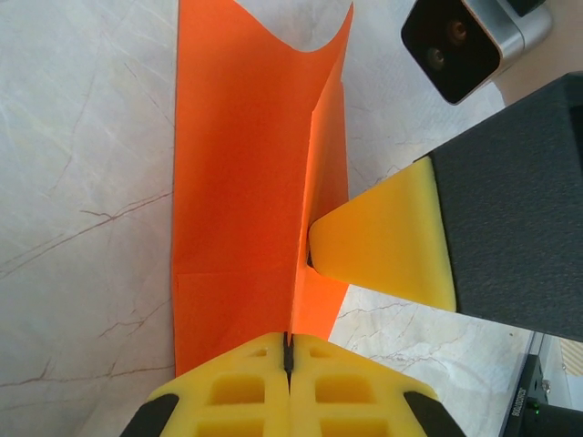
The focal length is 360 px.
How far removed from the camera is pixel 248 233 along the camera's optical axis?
0.413 ft

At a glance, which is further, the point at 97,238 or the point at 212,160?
the point at 212,160

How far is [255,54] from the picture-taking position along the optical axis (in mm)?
140

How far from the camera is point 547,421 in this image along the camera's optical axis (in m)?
0.331

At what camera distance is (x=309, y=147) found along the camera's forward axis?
0.491ft

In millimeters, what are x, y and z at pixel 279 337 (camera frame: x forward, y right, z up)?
(86, -2, -28)

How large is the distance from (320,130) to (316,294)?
7.2 cm

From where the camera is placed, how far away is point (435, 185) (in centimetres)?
8.1

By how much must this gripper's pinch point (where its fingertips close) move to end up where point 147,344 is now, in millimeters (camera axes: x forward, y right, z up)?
(4, -39, 1)

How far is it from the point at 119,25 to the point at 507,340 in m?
0.425

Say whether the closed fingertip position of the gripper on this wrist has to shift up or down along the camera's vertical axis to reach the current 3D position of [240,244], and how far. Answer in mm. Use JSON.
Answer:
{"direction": "up", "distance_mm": 27}

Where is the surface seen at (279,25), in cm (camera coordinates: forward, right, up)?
(15.4, -0.3, 8.4)

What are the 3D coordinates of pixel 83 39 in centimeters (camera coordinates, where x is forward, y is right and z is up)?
(9.4, -5.4, 4.8)

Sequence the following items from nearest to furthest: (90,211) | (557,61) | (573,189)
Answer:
(573,189)
(90,211)
(557,61)

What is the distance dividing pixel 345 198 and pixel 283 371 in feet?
0.377

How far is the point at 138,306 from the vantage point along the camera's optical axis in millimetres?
96

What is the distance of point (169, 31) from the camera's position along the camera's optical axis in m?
0.114

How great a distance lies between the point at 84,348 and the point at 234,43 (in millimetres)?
111

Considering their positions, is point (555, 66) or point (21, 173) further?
point (555, 66)

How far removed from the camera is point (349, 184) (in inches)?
7.08

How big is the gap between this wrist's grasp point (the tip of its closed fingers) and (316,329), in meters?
0.057

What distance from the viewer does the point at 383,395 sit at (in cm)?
6.3

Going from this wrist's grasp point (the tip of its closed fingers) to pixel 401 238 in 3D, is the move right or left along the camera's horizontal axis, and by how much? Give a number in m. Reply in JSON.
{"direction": "right", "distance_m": 0.026}

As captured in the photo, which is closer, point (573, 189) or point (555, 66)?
point (573, 189)

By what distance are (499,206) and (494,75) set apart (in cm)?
8.3

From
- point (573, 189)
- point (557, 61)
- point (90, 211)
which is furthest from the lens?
point (557, 61)
